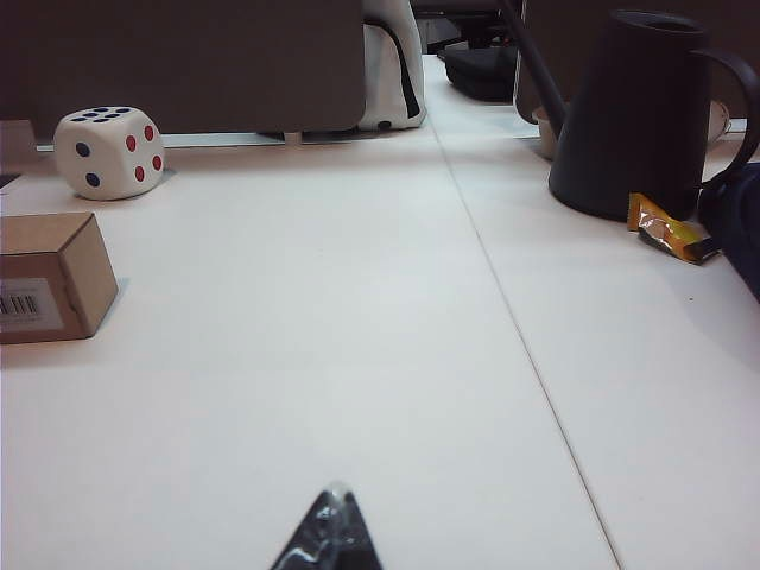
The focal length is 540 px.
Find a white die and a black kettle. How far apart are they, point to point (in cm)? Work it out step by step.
White die: at (111, 150), depth: about 55.0 cm
Black kettle: at (635, 113), depth: about 48.1 cm
Difference across the image: about 50.0 cm
Depth difference = 55.0 - 48.1 = 6.9 cm
Total distance = sqrt(difference across the image^2 + depth difference^2) = sqrt(50.0^2 + 6.9^2) = 50.5 cm
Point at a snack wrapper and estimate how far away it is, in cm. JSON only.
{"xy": [667, 229], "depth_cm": 47.0}
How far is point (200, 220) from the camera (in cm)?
53.5
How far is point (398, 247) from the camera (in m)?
0.482
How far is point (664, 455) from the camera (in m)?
0.279
